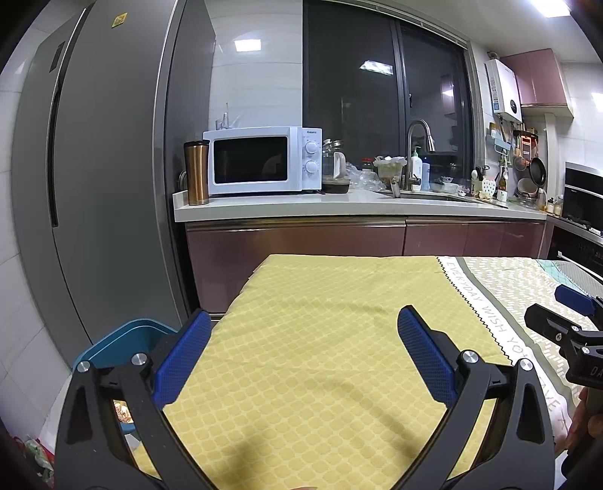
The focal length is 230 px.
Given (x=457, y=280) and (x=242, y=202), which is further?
(x=242, y=202)

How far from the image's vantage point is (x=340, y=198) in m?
0.792

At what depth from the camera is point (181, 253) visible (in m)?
0.661

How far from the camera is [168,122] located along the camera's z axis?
52.5 cm

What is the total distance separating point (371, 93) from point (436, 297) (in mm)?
1369

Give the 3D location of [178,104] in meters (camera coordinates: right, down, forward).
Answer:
(-0.414, -0.452, 0.570)

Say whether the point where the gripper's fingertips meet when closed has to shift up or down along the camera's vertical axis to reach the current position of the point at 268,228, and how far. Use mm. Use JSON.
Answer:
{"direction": "up", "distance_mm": 78}

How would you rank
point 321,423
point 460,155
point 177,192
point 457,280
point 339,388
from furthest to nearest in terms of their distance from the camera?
point 460,155
point 177,192
point 457,280
point 339,388
point 321,423

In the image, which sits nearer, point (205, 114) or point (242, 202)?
point (242, 202)

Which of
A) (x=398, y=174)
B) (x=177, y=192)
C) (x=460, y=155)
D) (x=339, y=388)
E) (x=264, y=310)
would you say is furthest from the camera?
(x=460, y=155)

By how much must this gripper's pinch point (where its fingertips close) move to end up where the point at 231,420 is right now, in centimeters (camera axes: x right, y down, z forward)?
(-5.9, 10.8, 1.0)

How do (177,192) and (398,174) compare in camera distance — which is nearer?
(177,192)

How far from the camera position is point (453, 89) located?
4.264ft

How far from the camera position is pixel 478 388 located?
4.5 centimetres

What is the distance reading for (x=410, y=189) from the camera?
1238 millimetres

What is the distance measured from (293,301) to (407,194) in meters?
1.049

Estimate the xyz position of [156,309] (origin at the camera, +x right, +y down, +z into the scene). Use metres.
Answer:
(-0.451, 0.200, 0.581)

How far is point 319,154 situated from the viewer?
83.3 cm

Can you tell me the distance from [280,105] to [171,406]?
1.252 m

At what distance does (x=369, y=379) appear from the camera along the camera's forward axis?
18.7cm

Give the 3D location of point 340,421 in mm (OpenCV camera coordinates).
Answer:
(28, 143, 144)

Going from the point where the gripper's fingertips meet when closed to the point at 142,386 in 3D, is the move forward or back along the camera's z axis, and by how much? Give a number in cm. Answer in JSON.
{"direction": "back", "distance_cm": 8.3}

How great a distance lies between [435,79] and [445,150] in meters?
0.589

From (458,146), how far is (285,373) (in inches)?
79.14

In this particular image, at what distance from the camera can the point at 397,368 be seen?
197 millimetres

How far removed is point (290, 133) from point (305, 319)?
2.242 ft

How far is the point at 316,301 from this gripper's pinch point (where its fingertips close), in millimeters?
198
